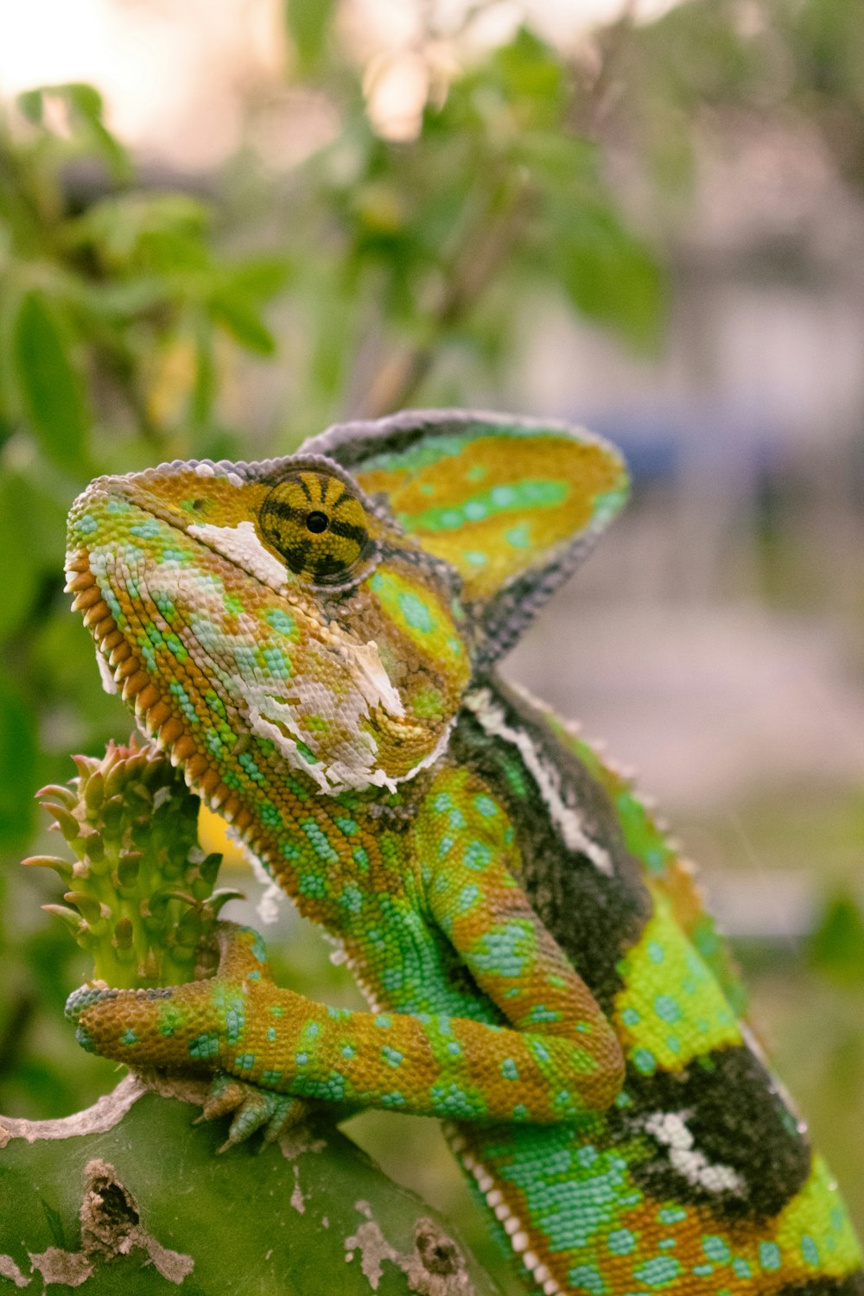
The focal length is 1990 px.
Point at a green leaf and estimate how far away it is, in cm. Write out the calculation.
Location: (51, 383)
Edges: (28, 292), (77, 474)
Span in pixels = sqrt((77 - 28)^2 + (474 - 292)^2) = 188 px
True span ≈ 4.0 cm
Distance from the camera = focal length * true span / span in pixels = 1990 * 4.0 / 188 = 42.3 cm
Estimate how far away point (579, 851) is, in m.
0.384
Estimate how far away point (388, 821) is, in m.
0.358
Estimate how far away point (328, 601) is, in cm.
34.8
